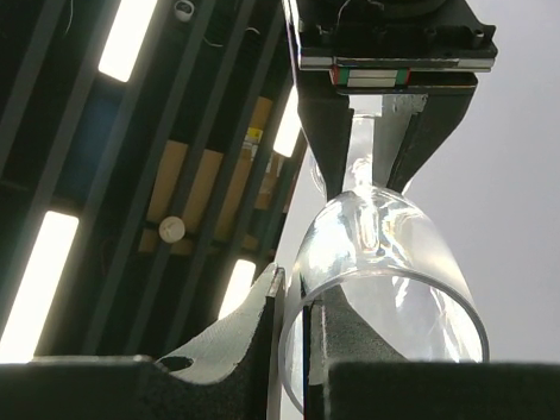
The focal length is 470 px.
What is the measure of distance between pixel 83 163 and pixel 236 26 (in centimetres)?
75.8

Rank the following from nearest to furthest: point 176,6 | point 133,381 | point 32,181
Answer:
point 133,381
point 32,181
point 176,6

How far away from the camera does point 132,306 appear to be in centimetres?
178.3

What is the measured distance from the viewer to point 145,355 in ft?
6.030

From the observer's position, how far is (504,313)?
0.660 meters

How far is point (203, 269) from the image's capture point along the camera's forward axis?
6.380 feet

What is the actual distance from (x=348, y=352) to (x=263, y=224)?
6.521ft

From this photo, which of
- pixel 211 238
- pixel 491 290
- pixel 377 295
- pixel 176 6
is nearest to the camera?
pixel 377 295

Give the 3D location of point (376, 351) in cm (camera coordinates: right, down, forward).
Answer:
(1.7, 2.4, 7.9)

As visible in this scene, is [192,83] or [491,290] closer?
[491,290]

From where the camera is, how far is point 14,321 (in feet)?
4.945

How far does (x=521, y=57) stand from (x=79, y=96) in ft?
4.228

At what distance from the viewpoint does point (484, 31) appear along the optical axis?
18.2 centimetres

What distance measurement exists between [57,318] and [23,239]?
0.304m

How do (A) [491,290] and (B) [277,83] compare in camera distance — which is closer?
(A) [491,290]

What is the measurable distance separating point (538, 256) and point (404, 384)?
71.5 centimetres

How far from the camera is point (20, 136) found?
1.483 metres

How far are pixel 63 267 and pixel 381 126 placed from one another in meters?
1.532

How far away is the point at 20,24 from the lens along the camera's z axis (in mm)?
1461

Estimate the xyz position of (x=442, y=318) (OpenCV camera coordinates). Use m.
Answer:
(0.054, 0.036, 0.149)

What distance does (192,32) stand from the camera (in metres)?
1.712

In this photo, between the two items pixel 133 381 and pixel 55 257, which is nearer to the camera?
pixel 133 381

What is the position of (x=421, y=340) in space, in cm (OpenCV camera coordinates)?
(4.8, 4.4, 15.2)
